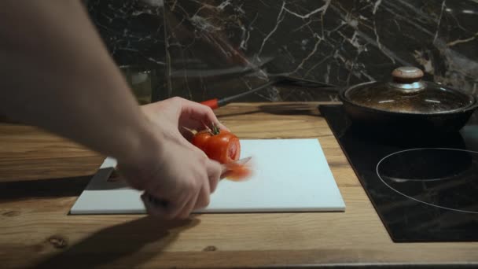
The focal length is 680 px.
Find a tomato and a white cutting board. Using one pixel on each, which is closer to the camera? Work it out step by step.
Tomato: pixel (218, 145), depth ≈ 91.2 cm
White cutting board: pixel (256, 193), depth ≈ 81.9 cm
Comparison: 81.9 < 91.2
Answer: white cutting board
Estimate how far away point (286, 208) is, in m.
0.79
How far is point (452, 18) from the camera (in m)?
1.12
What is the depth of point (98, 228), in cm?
75.8
